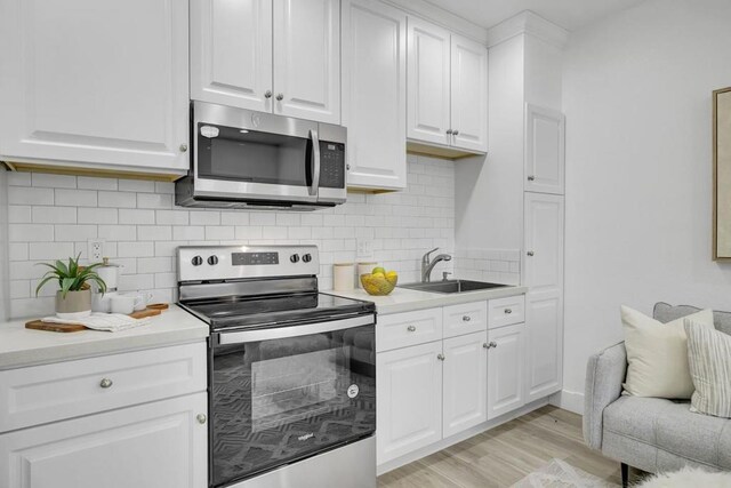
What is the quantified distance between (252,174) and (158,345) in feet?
2.85

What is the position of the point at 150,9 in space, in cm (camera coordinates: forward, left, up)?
(173, 87, 94)

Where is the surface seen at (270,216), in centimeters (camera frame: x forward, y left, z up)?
(240, 53, 15)

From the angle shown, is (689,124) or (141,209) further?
(689,124)

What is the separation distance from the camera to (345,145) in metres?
2.26

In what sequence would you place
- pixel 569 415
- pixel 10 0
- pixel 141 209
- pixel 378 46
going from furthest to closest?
pixel 569 415, pixel 378 46, pixel 141 209, pixel 10 0

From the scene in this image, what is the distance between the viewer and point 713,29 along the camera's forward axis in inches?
94.3

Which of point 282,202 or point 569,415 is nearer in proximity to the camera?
point 282,202

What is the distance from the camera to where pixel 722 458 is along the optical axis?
1.67 m

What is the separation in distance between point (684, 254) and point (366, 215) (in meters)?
1.90

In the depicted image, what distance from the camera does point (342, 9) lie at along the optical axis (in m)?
2.28

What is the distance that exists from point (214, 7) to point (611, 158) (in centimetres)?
253

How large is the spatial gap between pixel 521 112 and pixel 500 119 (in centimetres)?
16

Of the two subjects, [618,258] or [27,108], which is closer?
[27,108]

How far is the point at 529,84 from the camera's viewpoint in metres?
2.88

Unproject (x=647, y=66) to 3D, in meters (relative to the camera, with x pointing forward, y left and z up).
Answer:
(2.67, -1.75, 1.10)

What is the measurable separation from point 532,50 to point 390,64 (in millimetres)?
1104

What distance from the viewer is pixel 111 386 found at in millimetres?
1416

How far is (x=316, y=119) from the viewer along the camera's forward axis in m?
2.20

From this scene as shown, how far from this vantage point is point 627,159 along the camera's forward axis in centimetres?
276

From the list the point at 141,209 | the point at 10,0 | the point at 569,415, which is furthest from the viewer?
the point at 569,415

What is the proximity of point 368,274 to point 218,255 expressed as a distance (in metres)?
0.81

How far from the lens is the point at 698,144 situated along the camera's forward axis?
2441 mm
